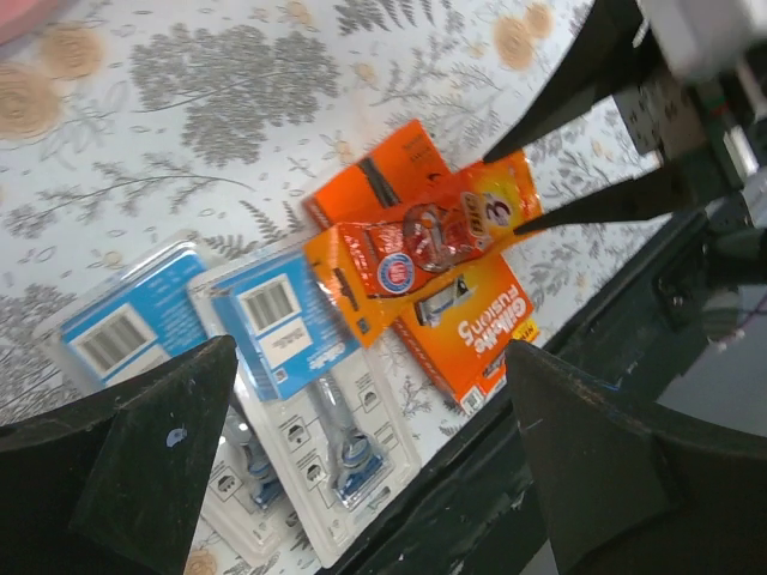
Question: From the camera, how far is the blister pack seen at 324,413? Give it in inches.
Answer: It's about 11.7 in away.

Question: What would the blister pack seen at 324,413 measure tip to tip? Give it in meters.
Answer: It's 0.196 m long.

